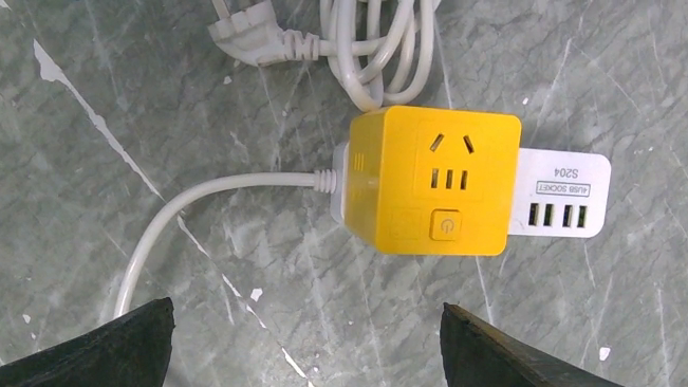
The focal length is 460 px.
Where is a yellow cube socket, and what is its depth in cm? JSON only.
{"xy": [432, 158], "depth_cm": 18.2}
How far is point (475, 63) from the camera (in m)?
0.271
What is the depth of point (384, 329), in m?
0.288
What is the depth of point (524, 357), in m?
0.097
